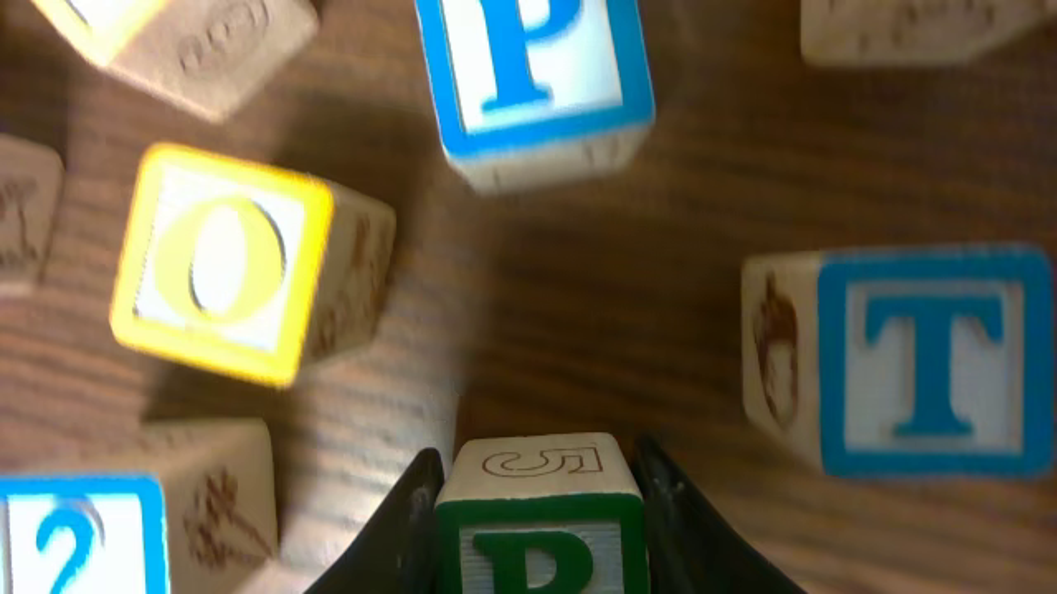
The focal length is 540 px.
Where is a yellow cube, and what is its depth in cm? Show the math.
Pixel: (255, 254)
Edge pixels: (228, 374), (276, 168)
Size in the image = √((276 - 228)² + (374 - 168)²) = 212 px
True size ≈ 3.1 cm
Depth = focal length × true size / size in the image = 540 × 3.1 / 212 = 7.9 cm
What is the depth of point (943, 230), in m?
0.100
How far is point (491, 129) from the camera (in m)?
0.075
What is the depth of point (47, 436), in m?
0.112
